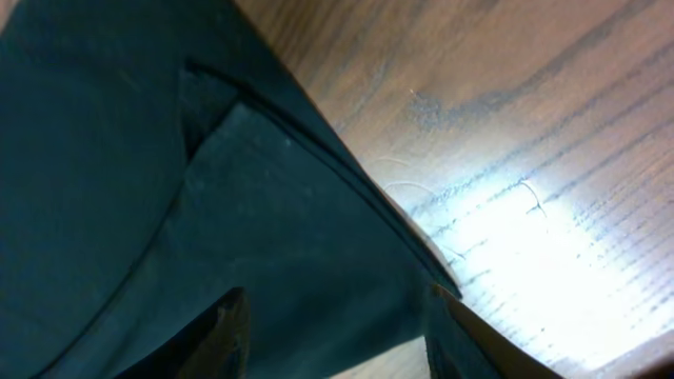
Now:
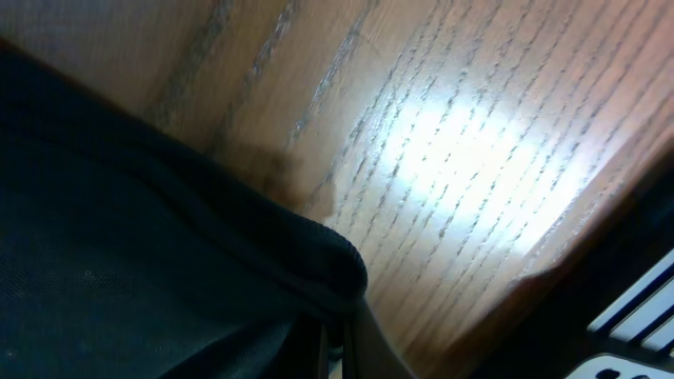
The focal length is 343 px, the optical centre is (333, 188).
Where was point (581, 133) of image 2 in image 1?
[661, 302]
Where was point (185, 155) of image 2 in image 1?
[418, 234]
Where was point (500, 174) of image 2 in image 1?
[595, 307]
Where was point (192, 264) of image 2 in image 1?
[387, 291]
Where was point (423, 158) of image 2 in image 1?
[549, 280]
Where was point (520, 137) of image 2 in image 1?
[616, 289]
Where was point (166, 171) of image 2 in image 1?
[403, 238]
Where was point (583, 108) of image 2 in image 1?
[666, 288]
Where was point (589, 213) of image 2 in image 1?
[655, 356]
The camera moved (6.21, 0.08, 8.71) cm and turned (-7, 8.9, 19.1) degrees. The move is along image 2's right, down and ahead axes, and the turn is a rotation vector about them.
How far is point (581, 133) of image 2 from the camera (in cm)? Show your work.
Match in image 1: (661, 302)
Lens distortion: small
Without the rotation = (661, 302) rotated by (7, -8.9, -19.1) degrees = (578, 158)
Disparity in y = 158 - 133 = 25 px
Pixels from centre = 158 - 188 = -30 px
Depth = (focal length * move down - pixels from centre * move ahead) / disparity = (343 * 0.08 - (-30) * 8.71) / 25 = (27.44 - (-261.3)) / 25 = 288.74 / 25 = 11.5 cm
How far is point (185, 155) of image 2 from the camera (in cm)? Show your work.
Match in image 1: (418, 234)
Lens distortion: small
Without the rotation = (418, 234) rotated by (7, -8.9, -19.1) degrees = (367, 171)
Disparity in x = 367 - 185 = 182 px
Pixels from centre = 367 - 333 = 34 px
Depth = (focal length * move right - pixels from centre * move ahead) / disparity = (343 * 6.21 - 34 * 8.71) / 182 = (2130.03 - 296.14) / 182 = 1833.89 / 182 = 10.1 cm
